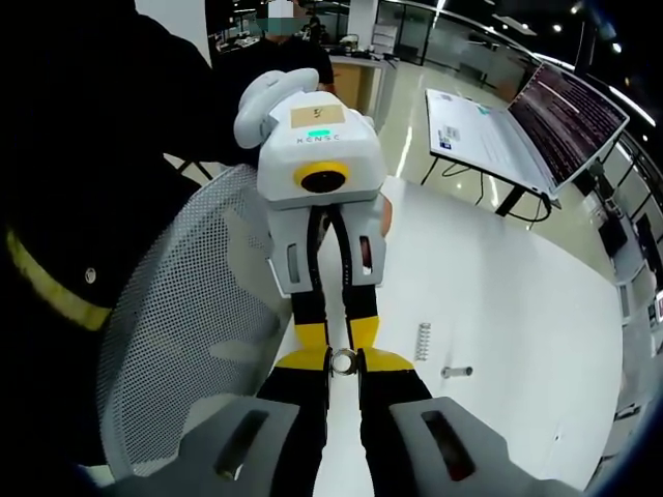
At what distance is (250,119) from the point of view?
90 mm

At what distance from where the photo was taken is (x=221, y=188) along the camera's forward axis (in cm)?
18.0

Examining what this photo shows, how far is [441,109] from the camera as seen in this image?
0.357 metres

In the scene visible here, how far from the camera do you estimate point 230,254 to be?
0.209 m

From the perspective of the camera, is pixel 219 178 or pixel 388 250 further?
pixel 388 250

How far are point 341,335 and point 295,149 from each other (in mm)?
238

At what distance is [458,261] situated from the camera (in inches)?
13.10

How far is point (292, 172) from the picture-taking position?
0.096 m

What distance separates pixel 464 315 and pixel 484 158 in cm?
24.7

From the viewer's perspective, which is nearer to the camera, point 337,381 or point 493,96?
point 337,381

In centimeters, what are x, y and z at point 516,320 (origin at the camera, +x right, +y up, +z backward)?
(30.9, -12.0, -27.8)

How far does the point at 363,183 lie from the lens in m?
0.118

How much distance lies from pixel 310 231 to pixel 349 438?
250mm

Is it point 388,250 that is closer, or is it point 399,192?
point 388,250

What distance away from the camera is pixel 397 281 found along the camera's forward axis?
310mm

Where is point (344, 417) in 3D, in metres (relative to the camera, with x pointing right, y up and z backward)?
(0.005, -0.203, -0.212)

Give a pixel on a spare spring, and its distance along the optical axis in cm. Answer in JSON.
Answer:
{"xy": [423, 342], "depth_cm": 26.5}

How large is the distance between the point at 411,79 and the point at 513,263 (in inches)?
182.46
